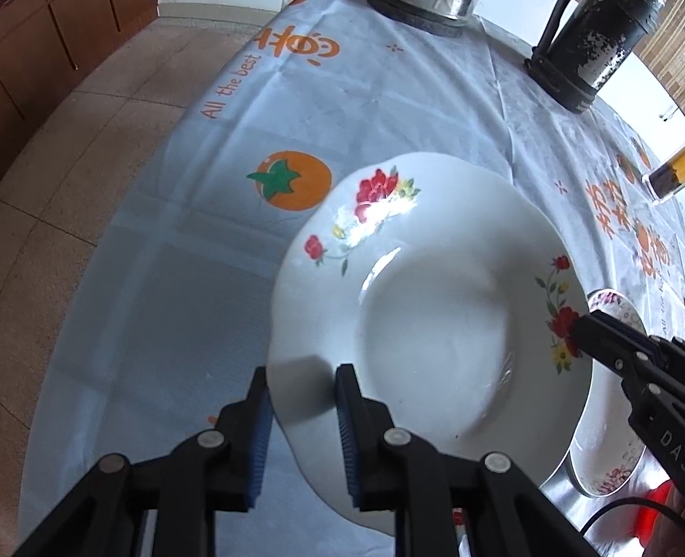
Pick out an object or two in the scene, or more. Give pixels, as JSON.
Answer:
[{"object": "glass jar", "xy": [682, 165]}]

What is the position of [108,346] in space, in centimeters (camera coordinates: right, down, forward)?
(-14.0, 4.1, 16.0)

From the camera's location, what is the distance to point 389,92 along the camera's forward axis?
11.33 inches

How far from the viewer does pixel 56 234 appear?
0.93 metres

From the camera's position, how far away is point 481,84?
1.125 ft

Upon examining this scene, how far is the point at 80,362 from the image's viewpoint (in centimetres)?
15.1

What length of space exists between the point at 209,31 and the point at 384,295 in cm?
217.9

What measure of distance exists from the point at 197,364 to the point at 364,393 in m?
0.10

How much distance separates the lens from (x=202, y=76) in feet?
4.38

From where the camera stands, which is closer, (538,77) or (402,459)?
(402,459)

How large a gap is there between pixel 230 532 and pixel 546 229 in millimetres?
253

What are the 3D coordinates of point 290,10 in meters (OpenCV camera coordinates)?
(-0.055, -0.350, 0.323)

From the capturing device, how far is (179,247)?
7.56 inches

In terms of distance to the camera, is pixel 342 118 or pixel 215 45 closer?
pixel 342 118

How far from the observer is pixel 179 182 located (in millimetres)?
207

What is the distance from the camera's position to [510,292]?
0.17 m

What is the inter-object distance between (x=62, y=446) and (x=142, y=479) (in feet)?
0.50

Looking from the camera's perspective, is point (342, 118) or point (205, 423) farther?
point (342, 118)
